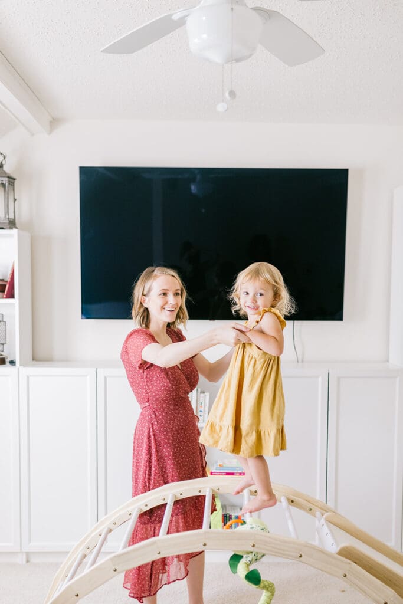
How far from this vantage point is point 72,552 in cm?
195

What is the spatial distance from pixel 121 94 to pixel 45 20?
766 mm

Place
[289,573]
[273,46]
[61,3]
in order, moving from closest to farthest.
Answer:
[273,46] → [61,3] → [289,573]

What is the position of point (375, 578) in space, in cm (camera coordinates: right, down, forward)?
(52, 82, 146)

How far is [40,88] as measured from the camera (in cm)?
253

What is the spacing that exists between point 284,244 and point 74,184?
1354 mm

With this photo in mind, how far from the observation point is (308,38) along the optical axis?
1.36 meters

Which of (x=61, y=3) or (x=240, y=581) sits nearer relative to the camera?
(x=61, y=3)

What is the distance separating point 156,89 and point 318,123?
3.59 ft

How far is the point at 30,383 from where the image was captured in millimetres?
2818

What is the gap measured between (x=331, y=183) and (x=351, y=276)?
0.60m

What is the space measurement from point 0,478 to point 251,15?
2.70 metres

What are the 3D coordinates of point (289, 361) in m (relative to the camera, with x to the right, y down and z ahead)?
(0.55, 0.37, 3.09)

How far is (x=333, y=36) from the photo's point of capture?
77.4 inches

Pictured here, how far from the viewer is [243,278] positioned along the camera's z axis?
1.64 meters

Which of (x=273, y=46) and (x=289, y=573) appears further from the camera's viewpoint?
(x=289, y=573)

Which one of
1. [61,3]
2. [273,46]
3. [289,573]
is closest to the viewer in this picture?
[273,46]

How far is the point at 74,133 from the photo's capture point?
10.0 feet

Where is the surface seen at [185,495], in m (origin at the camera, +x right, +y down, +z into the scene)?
(-0.06, 0.75, 1.90)

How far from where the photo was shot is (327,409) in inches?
112

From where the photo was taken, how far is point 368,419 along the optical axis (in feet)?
9.37

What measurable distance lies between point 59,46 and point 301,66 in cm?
107
